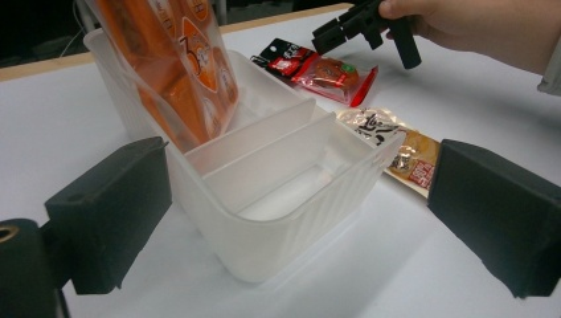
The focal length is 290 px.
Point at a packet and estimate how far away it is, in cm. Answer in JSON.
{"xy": [326, 76], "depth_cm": 36.2}
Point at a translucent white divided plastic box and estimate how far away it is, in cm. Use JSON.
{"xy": [273, 182], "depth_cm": 23.9}
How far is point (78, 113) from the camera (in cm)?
30.3
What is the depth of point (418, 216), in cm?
24.6
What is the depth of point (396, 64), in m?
0.456
